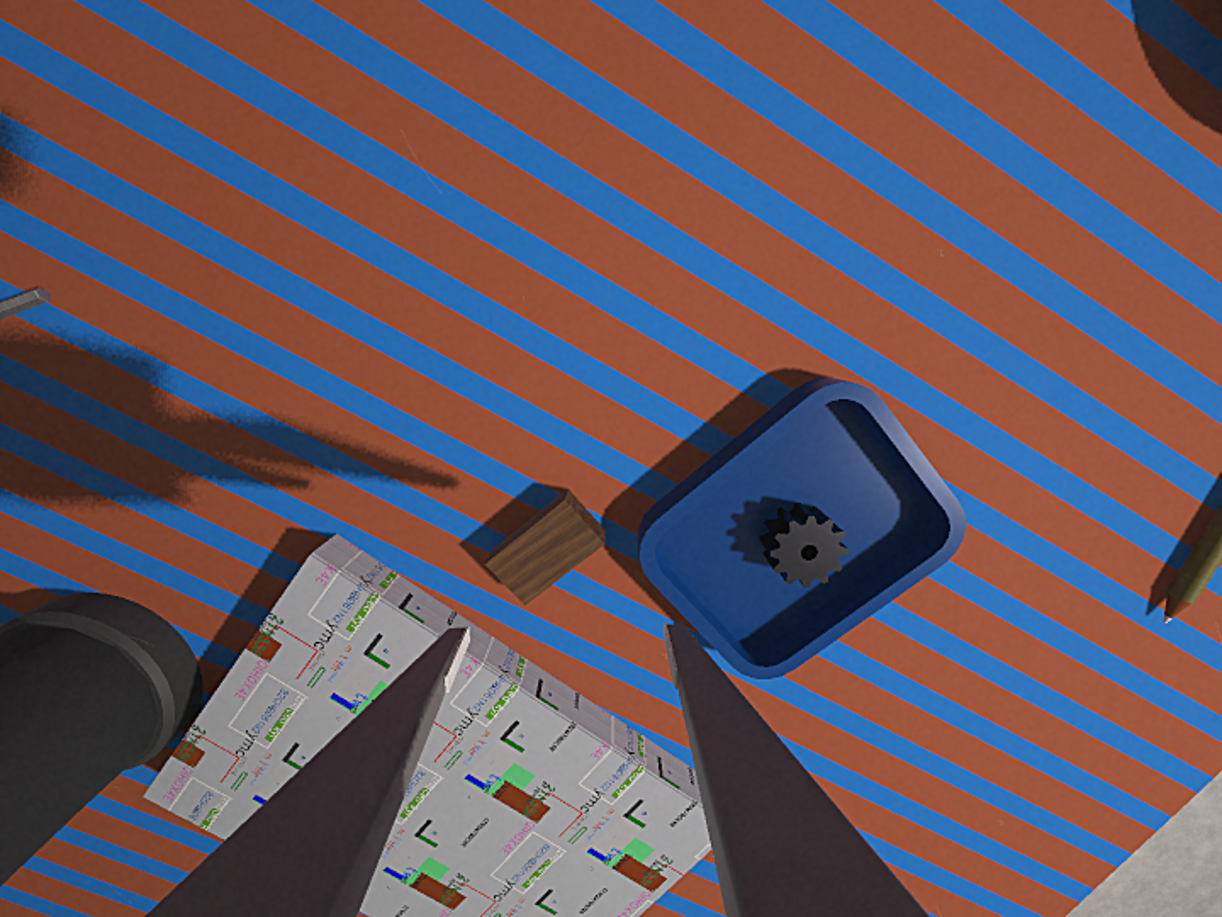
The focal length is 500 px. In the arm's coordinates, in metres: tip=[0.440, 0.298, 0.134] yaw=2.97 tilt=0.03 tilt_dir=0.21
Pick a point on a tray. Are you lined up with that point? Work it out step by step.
Tray: pixel (810, 471)
Where the gripper would land: (581, 532)
Offset right in the image ≈ 0.101 m
Offset up in the image ≈ 0.024 m
Image right, in the arm's axes = (cos(yaw), sin(yaw)) = (cos(2.97), sin(2.97)) = (-0.985, 0.171)
Image up, in the arm's axes = (-sin(yaw), cos(yaw)) = (-0.171, -0.985)
Move = offset right · image right + offset up · image up = 0.101 · (-0.985, 0.171) + 0.024 · (-0.171, -0.985) = (-0.104, -0.006) m
Goal = tip + move = (0.440, 0.298) + (-0.104, -0.006) = (0.336, 0.292) m
Distance to move = √((-0.104)² + (-0.006)²) = 0.104 m
Lined up (within 0.02 m)? 0.104 ≥ 0.02, so no
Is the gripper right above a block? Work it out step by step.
Block: pixel (547, 547)
Where the gripper would land: (581, 532)
Offset right in the image ≈ -0.015 m
Offset up in the image ≈ -0.007 m
Image right, in the arm's axes = (cos(yaw), sin(yaw)) = (cos(2.97), sin(2.97)) = (-0.985, 0.171)
Image up, in the arm's axes = (-sin(yaw), cos(yaw)) = (-0.171, -0.985)
Move = offset right · image right + offset up · image up = -0.015 · (-0.985, 0.171) + (-0.007) · (-0.171, -0.985) = (0.016, 0.004) m
Goal = tip + move = (0.440, 0.298) + (0.016, 0.004) = (0.456, 0.302) m
Distance to move = √(0.016² + 0.004²) = 0.016 m
Lined up (within 0.02 m)? 0.016 < 0.02, so yes
